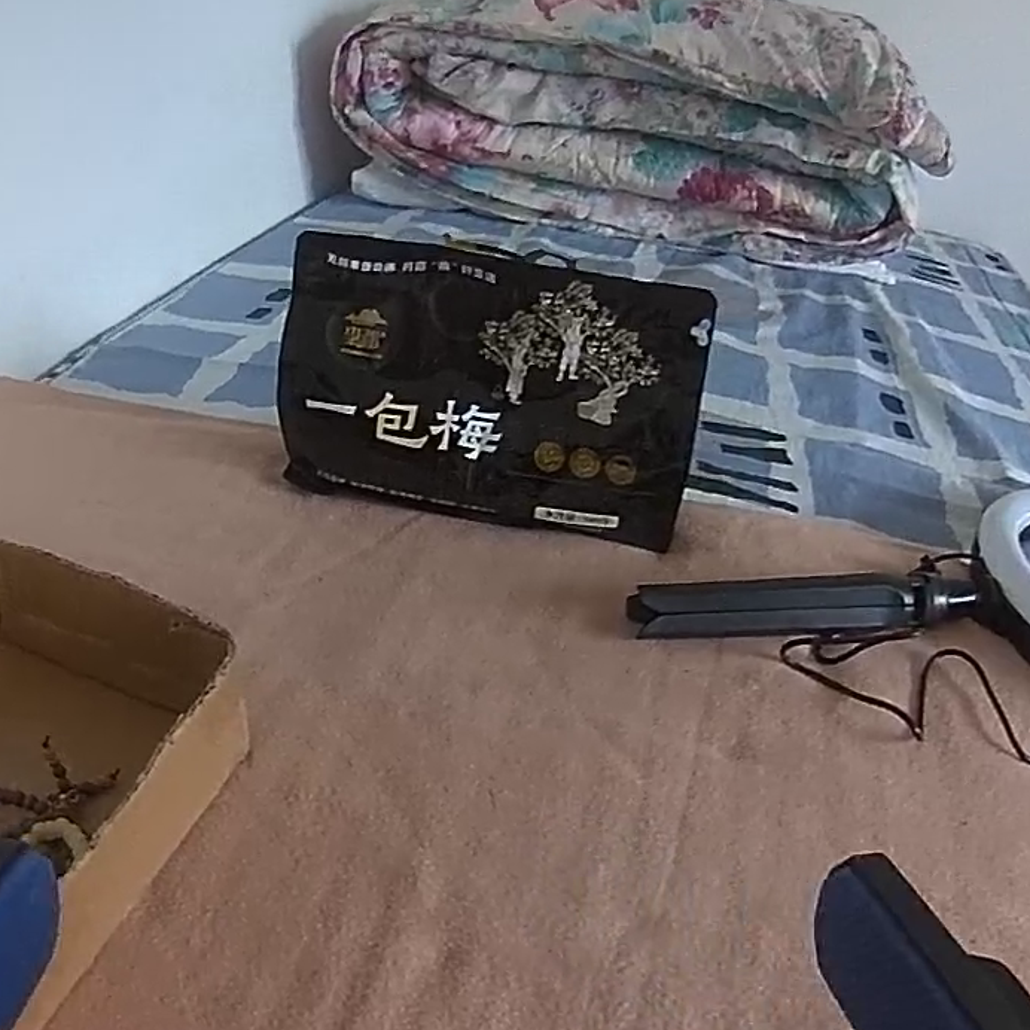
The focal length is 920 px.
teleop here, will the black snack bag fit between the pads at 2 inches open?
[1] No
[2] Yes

1

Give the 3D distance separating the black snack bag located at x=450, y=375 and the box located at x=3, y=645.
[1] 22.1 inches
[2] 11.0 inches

2

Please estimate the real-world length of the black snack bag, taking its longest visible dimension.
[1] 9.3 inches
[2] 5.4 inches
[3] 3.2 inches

1

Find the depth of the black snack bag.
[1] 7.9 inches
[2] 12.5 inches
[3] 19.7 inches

3

